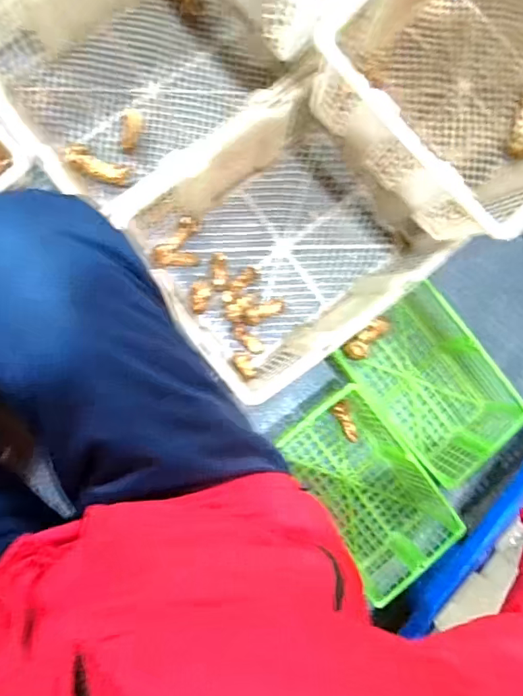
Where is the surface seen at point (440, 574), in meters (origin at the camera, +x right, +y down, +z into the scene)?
(0.309, 0.390, 0.803)

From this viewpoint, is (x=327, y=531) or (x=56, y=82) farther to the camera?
(x=56, y=82)

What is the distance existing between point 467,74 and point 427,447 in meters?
0.693

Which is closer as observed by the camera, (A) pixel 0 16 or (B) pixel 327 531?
(B) pixel 327 531

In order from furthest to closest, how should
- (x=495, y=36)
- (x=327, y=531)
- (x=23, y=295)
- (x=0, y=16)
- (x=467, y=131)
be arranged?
(x=467, y=131)
(x=495, y=36)
(x=0, y=16)
(x=327, y=531)
(x=23, y=295)

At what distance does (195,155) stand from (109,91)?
259mm

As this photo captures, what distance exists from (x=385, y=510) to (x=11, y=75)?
1014 millimetres

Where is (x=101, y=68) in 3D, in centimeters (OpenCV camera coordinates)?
(-27.8, -48.5, 81.0)

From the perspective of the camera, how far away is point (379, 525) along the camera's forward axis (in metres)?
0.896

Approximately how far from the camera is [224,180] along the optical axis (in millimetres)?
773

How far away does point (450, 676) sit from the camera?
0.254 metres

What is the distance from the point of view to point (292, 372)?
716 mm

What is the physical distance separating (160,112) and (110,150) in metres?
0.110

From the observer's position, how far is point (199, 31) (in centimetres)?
83.1

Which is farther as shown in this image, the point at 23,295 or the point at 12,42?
the point at 12,42

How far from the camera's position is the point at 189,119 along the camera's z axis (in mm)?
833

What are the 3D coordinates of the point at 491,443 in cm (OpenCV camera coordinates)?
(40.9, 17.1, 83.2)

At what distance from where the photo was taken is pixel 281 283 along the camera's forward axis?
2.816 feet

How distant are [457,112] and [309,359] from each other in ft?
1.929

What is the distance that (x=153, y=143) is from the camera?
821 mm

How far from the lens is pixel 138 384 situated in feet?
1.162

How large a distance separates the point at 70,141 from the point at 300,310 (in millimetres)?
493

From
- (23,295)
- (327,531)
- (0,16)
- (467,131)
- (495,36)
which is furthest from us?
(467,131)
